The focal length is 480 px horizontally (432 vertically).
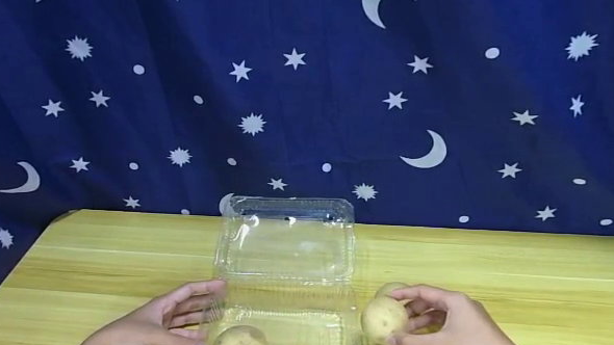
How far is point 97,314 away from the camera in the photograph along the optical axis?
591mm

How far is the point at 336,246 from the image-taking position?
630 mm

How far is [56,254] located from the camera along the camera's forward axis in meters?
0.670

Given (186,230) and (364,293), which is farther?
(186,230)

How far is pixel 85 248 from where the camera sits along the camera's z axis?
688 millimetres

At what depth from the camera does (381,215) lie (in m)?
0.757

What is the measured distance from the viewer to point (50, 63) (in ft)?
2.009

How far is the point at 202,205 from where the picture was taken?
0.760m

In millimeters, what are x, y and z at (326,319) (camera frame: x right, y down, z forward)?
(23, 201, 585)

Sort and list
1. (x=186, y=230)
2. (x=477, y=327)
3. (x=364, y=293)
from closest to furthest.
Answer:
(x=477, y=327), (x=364, y=293), (x=186, y=230)

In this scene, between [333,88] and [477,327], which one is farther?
[333,88]

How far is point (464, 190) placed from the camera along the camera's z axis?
2.339 feet

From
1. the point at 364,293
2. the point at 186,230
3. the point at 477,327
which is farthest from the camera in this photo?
the point at 186,230

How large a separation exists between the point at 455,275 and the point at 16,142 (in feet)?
2.054

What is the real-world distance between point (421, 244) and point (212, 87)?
1.293 feet

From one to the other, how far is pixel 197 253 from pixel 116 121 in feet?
0.795

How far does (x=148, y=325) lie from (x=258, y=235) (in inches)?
7.77

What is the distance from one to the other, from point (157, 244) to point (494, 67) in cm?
52.3

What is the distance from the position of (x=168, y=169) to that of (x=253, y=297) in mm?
258

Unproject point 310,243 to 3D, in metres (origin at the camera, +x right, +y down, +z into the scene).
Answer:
(0.005, 0.105, 0.632)

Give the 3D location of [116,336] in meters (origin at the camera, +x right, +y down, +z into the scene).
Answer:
(-0.199, 0.190, 0.476)

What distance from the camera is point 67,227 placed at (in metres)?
0.725
